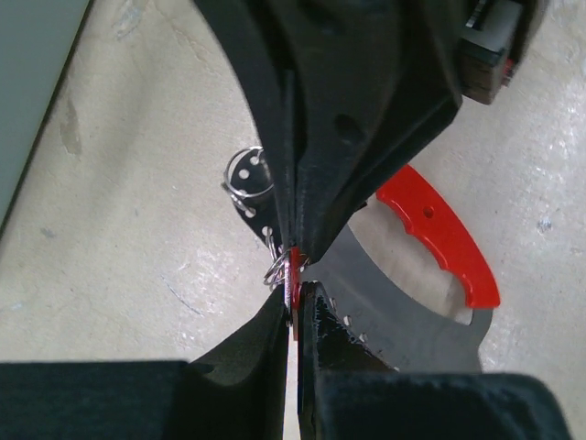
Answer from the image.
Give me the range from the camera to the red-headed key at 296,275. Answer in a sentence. From the look of it, the red-headed key at 296,275 is 127 millimetres from the camera.
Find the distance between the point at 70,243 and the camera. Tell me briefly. The point at 70,243 sits 253 millimetres from the camera.
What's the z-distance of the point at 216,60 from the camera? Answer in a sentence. The camera is separated from the point at 216,60 by 227 millimetres.
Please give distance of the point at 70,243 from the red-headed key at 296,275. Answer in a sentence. From the point at 70,243 to the red-headed key at 296,275 it is 188 millimetres.
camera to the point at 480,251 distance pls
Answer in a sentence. The point at 480,251 lies at roughly 194 millimetres from the camera.
